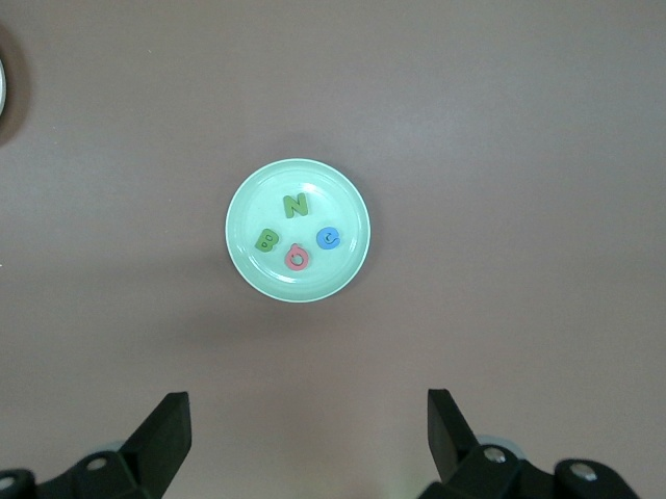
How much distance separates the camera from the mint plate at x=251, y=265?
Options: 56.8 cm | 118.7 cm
56.8 cm
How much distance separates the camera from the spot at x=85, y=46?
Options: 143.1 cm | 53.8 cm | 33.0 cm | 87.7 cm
53.8 cm
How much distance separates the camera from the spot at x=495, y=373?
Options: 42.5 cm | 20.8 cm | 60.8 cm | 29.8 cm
60.8 cm
